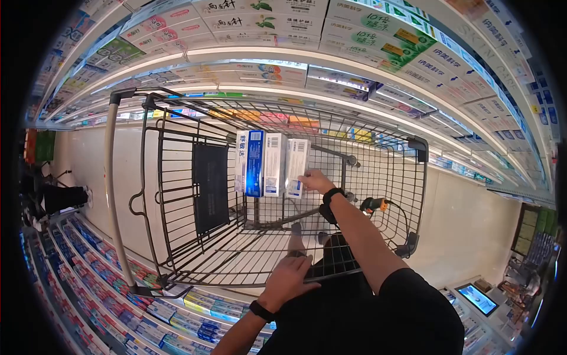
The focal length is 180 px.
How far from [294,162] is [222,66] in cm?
38.8

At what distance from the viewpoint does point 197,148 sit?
1.490 feet

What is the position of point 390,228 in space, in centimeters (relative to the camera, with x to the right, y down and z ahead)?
(38.0, 17.2, 61.3)

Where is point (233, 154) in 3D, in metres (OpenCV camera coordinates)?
(-0.212, -0.104, 0.625)

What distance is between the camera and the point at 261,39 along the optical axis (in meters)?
0.283

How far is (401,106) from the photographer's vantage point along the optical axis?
470 millimetres

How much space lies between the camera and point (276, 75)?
45.1 cm

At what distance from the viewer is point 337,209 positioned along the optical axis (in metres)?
0.435

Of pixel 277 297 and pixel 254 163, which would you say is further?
pixel 254 163

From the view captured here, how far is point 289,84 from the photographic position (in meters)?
0.515

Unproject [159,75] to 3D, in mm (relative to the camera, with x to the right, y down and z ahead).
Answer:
(-463, -377, 417)

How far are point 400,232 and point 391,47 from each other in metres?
0.572

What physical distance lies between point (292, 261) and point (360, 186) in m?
0.952

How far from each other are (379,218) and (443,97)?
54.7cm

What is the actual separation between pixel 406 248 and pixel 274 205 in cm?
53.2

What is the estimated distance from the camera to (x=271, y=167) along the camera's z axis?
61.9 cm

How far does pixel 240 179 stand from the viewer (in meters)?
0.637

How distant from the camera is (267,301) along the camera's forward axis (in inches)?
13.28

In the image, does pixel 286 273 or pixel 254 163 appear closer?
pixel 286 273

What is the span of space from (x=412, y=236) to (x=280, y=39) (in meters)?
0.637
